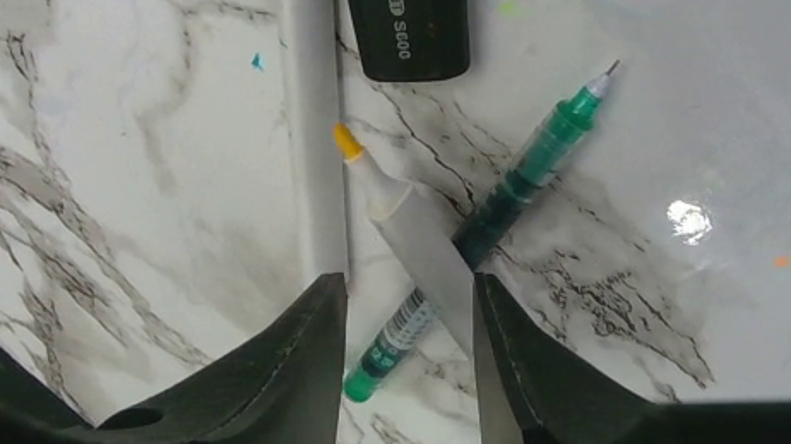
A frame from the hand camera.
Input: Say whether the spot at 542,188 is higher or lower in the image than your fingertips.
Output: Higher
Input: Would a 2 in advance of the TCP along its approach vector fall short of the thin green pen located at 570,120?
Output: No
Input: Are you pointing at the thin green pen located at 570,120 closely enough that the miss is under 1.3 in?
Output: No
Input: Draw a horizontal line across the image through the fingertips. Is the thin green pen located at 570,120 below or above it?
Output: Above
